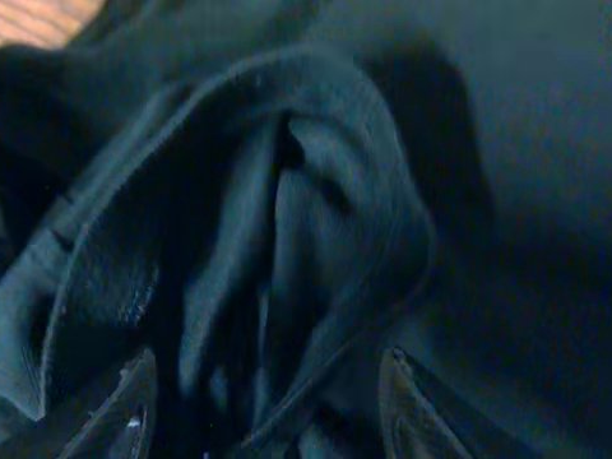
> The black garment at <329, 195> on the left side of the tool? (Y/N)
N
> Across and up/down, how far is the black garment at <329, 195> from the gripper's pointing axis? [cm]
right: 1.9, up: 2.7
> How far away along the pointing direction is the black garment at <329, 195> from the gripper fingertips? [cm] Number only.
4.9
